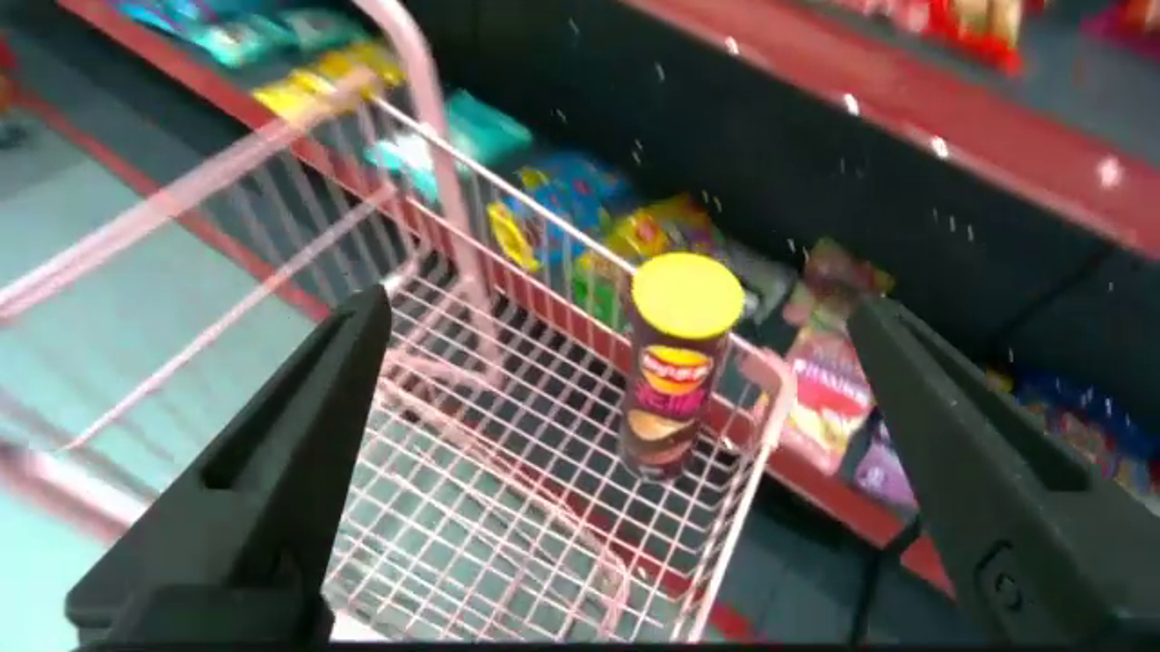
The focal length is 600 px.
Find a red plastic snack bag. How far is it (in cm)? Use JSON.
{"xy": [836, 399], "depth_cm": 69.6}
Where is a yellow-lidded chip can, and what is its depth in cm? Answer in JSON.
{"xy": [686, 305], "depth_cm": 37.8}
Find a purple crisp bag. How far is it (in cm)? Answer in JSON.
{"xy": [879, 477], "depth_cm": 66.2}
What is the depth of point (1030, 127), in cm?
36.5
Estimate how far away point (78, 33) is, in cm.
157.7
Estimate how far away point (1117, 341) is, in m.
0.71
